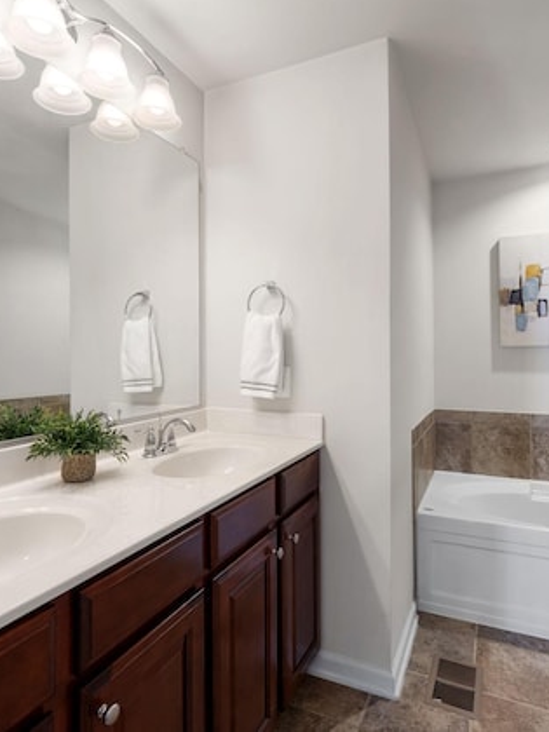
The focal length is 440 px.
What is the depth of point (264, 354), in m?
1.780
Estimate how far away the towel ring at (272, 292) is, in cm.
184.1
